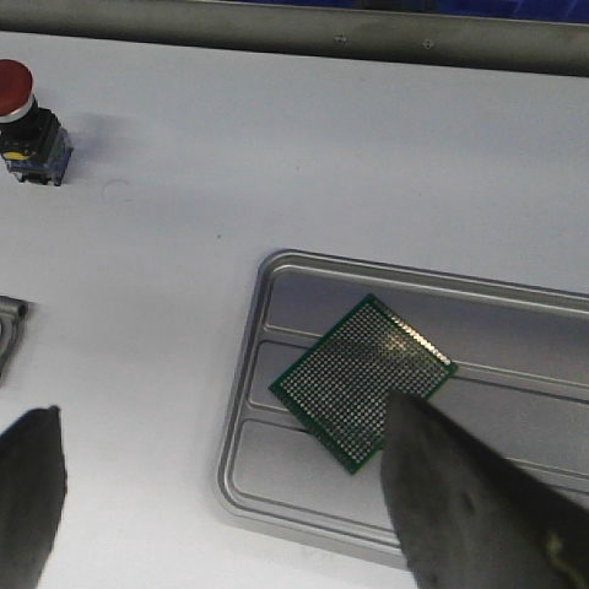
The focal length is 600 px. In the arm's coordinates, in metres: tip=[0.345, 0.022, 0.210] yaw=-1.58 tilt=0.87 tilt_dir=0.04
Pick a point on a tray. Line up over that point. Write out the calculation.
Tray: pixel (527, 392)
Where the gripper would land: (253, 551)
Gap right in the image ≈ 0.142 m
Gap up in the image ≈ 0.069 m
Image right, in the arm's axes = (cos(yaw), sin(yaw)) = (cos(-1.58), sin(-1.58)) = (-0.009, -1.000)
Image up, in the arm's axes = (-sin(yaw), cos(yaw)) = (1.000, -0.009)
Move = gap right × image right + gap up × image up = 0.142 × (-0.009, -1.000) + 0.069 × (1.000, -0.009) = (0.068, -0.143) m
New position = tip + move = (0.345, 0.022) + (0.068, -0.143) = (0.413, -0.121) m
Distance to move = √(0.068² + (-0.143)²) = 0.158 m
Lined up already (within 0.02 m)? 0.158 ≥ 0.02, so no
